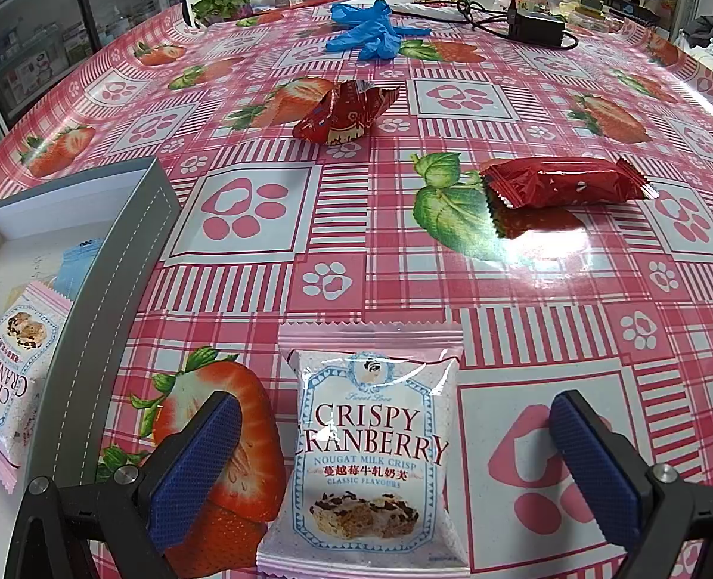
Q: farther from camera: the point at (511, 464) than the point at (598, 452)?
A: Yes.
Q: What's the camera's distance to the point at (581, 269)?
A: 13.7 cm.
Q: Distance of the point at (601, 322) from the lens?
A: 12.1 cm.
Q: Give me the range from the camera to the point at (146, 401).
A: 11.9 cm.
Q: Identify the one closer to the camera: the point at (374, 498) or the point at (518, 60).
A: The point at (374, 498).
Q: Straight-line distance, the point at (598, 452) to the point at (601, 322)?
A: 7.1 cm.
